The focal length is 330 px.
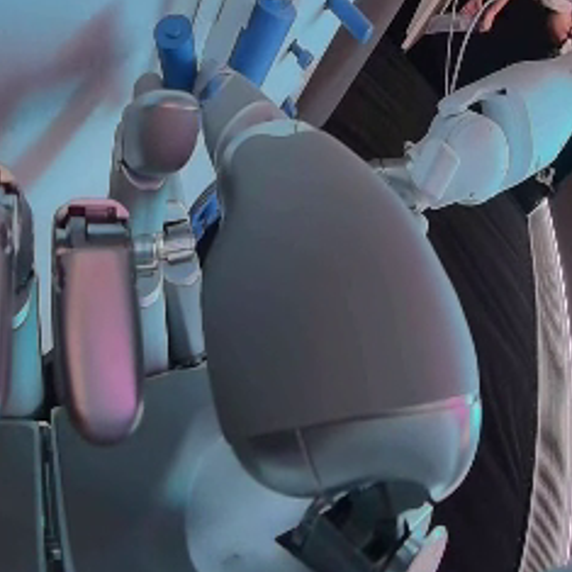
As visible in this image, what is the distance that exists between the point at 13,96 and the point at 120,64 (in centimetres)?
4.9

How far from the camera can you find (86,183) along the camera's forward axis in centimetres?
15.1

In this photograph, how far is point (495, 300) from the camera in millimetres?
1752

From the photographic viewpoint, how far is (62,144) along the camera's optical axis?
4.51 inches

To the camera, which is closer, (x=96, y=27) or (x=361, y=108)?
(x=96, y=27)

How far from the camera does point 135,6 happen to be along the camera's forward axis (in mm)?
94

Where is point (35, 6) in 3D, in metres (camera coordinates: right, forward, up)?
(-0.074, 0.061, 0.063)

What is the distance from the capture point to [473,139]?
0.338 m

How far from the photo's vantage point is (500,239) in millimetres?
2050

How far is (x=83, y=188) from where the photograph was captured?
15.2 centimetres

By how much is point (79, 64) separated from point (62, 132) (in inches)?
1.18

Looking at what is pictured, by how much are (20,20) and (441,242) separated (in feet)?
5.834

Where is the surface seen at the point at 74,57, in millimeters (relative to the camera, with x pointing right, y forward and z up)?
(-76, 88, 64)

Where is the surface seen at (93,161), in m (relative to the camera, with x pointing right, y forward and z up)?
(-0.099, 0.144, 0.048)

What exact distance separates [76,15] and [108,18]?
0.015m

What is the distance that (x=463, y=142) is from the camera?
34.2 cm

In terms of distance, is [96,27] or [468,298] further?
[468,298]

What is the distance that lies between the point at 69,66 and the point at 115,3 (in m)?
0.026

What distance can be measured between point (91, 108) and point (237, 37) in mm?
79

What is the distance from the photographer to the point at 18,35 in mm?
63
